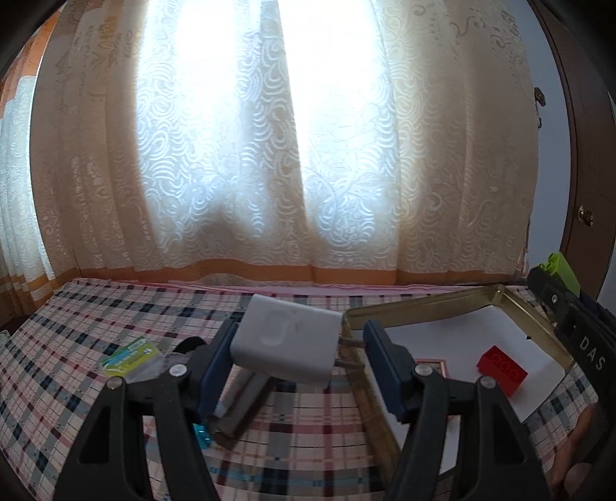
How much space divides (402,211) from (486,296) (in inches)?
7.80

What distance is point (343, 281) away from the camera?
394mm

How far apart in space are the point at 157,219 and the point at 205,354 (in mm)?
343

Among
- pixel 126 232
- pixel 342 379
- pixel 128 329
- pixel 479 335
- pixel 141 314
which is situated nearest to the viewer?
pixel 342 379

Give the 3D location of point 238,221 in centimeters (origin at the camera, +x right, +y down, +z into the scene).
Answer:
(-10.2, -6.9, 36.9)

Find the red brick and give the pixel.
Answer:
(503, 370)

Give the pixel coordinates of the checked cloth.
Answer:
(77, 347)

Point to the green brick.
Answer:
(560, 267)

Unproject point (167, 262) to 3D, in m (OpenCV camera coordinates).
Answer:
(-0.243, -0.003, 0.380)

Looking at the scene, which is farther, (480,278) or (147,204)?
(480,278)

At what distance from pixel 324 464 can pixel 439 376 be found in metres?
0.14

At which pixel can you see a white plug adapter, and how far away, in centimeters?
(285, 340), 10.0 centimeters

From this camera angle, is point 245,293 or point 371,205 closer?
point 371,205

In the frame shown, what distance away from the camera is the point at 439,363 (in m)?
0.20

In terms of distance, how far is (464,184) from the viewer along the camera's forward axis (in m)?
0.30

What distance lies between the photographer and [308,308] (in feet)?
0.37

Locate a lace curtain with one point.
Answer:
(269, 153)

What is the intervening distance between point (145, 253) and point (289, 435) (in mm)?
393

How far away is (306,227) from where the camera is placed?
1.170 feet

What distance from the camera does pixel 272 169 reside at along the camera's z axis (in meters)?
0.30

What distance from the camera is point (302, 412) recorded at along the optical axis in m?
0.19

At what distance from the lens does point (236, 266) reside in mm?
412

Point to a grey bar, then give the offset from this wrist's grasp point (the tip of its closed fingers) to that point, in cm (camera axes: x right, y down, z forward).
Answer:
(242, 404), offset (-5.0, 8.6, 4.1)
